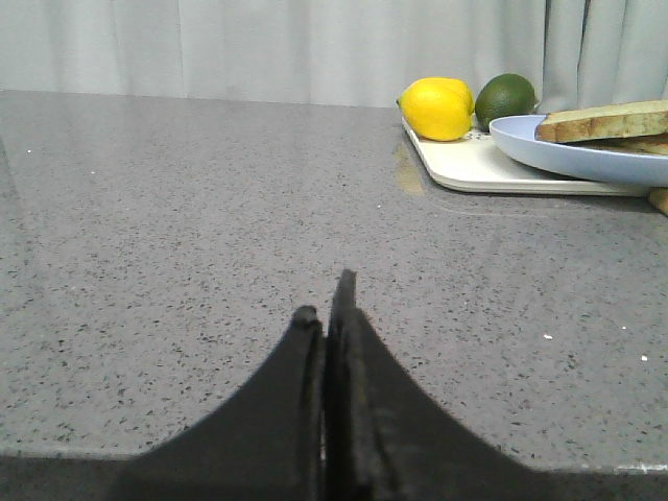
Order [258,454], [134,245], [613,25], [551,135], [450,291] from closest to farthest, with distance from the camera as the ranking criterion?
[258,454] < [450,291] < [134,245] < [551,135] < [613,25]

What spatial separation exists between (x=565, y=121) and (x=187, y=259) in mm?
343

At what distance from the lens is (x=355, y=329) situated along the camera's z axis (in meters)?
0.100

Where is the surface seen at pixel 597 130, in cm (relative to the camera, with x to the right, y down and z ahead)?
(22.5, -8.3, 44.2)

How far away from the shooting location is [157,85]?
752 millimetres

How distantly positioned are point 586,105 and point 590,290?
563 mm

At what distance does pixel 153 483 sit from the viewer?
0.167 feet

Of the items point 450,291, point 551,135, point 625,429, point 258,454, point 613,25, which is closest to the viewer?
point 258,454

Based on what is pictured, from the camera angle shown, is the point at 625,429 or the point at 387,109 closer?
the point at 625,429

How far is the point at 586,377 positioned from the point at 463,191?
0.235 m

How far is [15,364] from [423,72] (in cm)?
65.1

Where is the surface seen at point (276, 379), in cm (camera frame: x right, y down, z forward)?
(-0.9, 2.4, 8.1)

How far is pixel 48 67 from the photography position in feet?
2.444

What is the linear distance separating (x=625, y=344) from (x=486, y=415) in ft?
0.317

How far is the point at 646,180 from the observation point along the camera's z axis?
405 mm

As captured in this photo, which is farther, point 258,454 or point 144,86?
point 144,86

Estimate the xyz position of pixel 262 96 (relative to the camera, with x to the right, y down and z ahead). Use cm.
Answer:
(-10.7, -19.4, 75.9)

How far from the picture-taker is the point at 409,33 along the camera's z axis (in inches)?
28.39

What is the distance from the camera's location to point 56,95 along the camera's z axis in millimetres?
744

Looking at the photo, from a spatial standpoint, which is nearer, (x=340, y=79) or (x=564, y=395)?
(x=564, y=395)

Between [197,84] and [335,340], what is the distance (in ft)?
2.336

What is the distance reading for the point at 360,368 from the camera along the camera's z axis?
3.32 inches

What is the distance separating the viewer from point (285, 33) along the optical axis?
2.368ft
